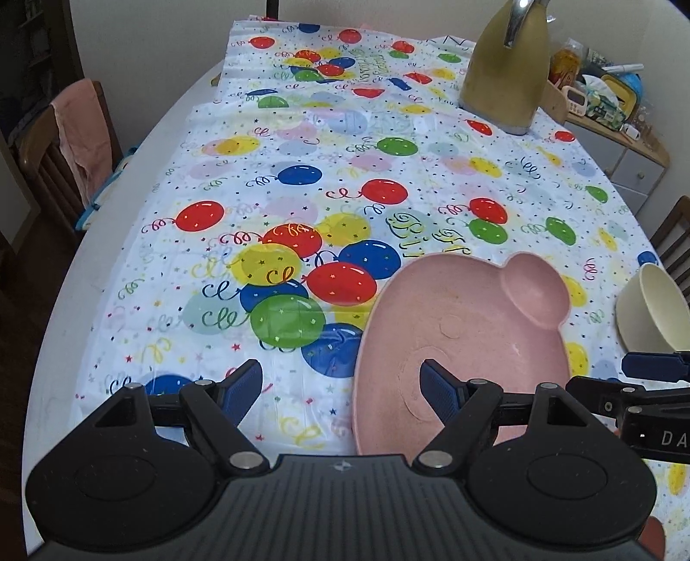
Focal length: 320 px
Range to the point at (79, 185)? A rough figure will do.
62 cm
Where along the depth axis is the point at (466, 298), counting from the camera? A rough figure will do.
24 cm
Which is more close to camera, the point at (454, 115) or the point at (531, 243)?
the point at (531, 243)
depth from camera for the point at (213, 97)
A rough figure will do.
45 cm
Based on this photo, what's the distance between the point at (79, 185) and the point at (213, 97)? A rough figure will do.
52 cm
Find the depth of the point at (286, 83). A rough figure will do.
48 cm
